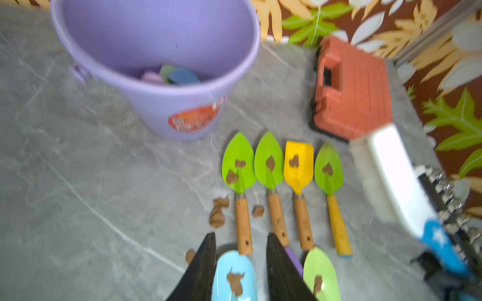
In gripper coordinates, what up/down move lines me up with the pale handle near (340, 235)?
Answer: 7.1 in down
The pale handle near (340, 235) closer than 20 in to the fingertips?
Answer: yes
